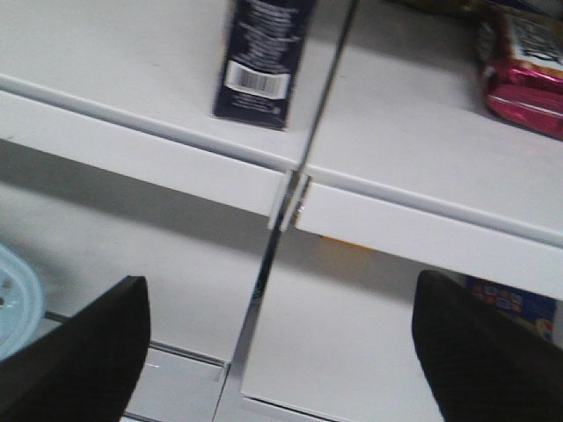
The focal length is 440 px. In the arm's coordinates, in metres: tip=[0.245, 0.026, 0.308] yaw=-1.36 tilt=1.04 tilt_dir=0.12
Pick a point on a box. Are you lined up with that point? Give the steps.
Box: at (259, 57)
Spot straight below the gripper: (259, 358)
Offset right in the picture ~ -0.009 m
Offset up in the picture ~ 0.135 m
Picture right, in the arm's axes = (cos(yaw), sin(yaw)) = (cos(-1.36), sin(-1.36)) = (0.209, -0.978)
Picture up, in the arm's axes = (-sin(yaw), cos(yaw)) = (0.978, 0.209)
Move = offset right * picture right + offset up * picture up = -0.009 * (0.209, -0.978) + 0.135 * (0.978, 0.209) = (0.130, 0.037) m
Goal = tip + move = (0.245, 0.026) + (0.130, 0.037) = (0.375, 0.063) m
Distance to move = sqrt(0.130**2 + 0.037**2) = 0.135 m
Lined up (within 0.02 m)? 0.135 >= 0.02, so no
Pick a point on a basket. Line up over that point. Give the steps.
Basket: at (18, 300)
Spot straight below the gripper: (259, 358)
Offset right in the picture ~ -0.175 m
Offset up in the picture ~ 0.107 m
Picture right, in the arm's axes = (cos(yaw), sin(yaw)) = (cos(-1.36), sin(-1.36)) = (0.209, -0.978)
Picture up, in the arm's axes = (-sin(yaw), cos(yaw)) = (0.978, 0.209)
Move = offset right * picture right + offset up * picture up = -0.175 * (0.209, -0.978) + 0.107 * (0.978, 0.209) = (0.068, 0.194) m
Goal = tip + move = (0.245, 0.026) + (0.068, 0.194) = (0.313, 0.220) m
Distance to move = sqrt(0.068**2 + 0.194**2) = 0.206 m
Lined up already (within 0.02 m)? 0.206 >= 0.02, so no
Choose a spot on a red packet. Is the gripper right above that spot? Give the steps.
Red packet: at (523, 71)
Spot straight below the gripper: (259, 358)
Offset right in the picture ~ 0.146 m
Offset up in the picture ~ 0.166 m
Picture right, in the arm's axes = (cos(yaw), sin(yaw)) = (cos(-1.36), sin(-1.36)) = (0.209, -0.978)
Picture up, in the arm's axes = (-sin(yaw), cos(yaw)) = (0.978, 0.209)
Move = offset right * picture right + offset up * picture up = 0.146 * (0.209, -0.978) + 0.166 * (0.978, 0.209) = (0.193, -0.108) m
Goal = tip + move = (0.245, 0.026) + (0.193, -0.108) = (0.438, -0.082) m
Distance to move = sqrt(0.193**2 + (-0.108)**2) = 0.221 m
Lined up (within 0.02 m)? 0.221 >= 0.02, so no
